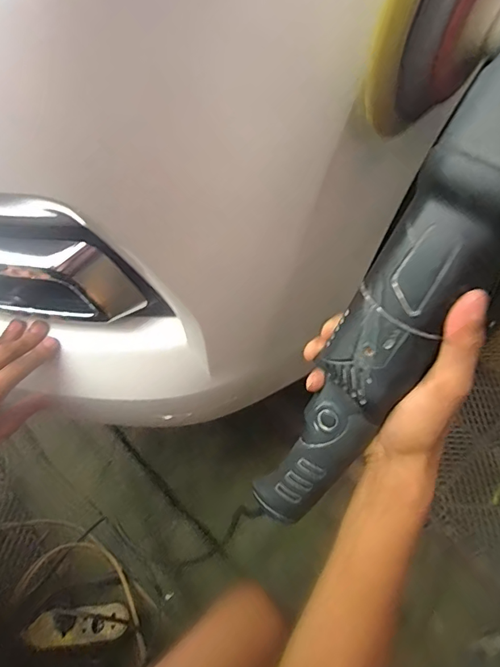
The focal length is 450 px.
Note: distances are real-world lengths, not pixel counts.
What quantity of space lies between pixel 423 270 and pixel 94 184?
242mm

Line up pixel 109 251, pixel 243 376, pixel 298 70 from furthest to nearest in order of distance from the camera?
pixel 243 376 > pixel 109 251 > pixel 298 70

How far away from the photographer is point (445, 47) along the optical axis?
254 millimetres

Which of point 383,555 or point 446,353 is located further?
point 383,555

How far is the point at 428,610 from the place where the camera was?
0.77 m

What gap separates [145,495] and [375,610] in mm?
671

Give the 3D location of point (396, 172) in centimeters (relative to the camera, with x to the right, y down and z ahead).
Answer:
(11.3, -12.4, 34.8)

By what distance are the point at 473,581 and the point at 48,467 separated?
0.84 meters

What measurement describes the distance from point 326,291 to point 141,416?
0.27 metres

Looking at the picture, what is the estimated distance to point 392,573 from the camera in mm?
323

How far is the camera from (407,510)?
1.018ft

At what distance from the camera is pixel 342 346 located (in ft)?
1.00

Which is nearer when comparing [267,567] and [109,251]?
[109,251]

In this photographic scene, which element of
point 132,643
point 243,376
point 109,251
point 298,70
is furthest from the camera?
point 132,643

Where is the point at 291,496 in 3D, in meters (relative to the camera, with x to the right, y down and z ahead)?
(0.033, 0.129, 0.356)

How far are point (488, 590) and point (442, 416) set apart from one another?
70.4 cm

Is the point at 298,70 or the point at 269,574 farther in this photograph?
the point at 269,574

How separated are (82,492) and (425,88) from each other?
91.2 centimetres

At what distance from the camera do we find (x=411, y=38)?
0.24 meters

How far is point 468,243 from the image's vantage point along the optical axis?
0.849 feet

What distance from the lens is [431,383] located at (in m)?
0.29

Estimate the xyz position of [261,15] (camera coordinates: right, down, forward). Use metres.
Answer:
(0.007, -0.188, 0.266)

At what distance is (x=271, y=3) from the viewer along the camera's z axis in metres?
0.26
